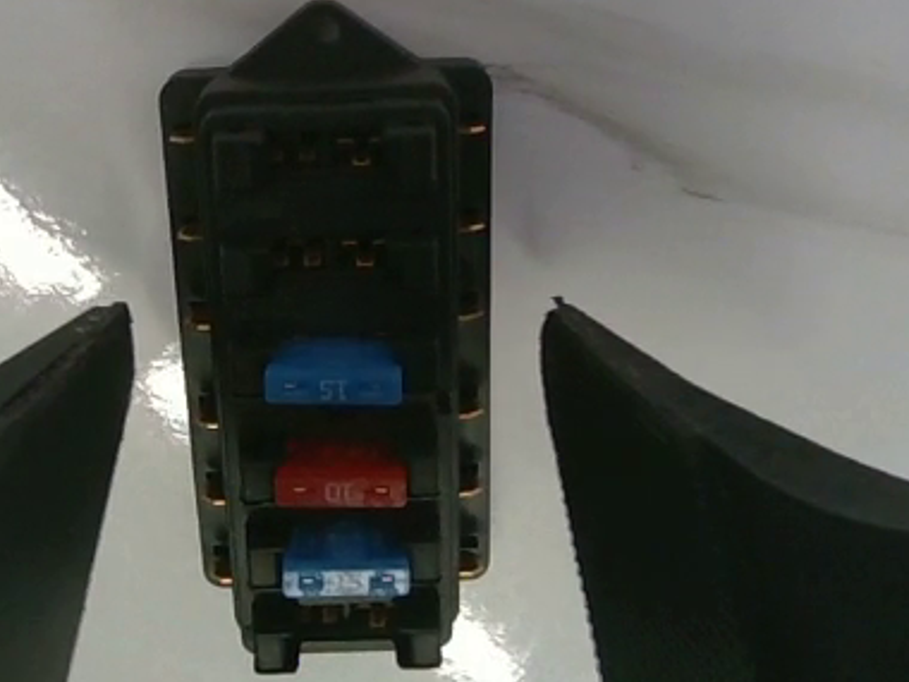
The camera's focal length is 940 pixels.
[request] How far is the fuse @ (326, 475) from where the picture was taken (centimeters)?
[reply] Close to 13.3 cm.
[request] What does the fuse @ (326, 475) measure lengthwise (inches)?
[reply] Somewhere around 0.7 in.
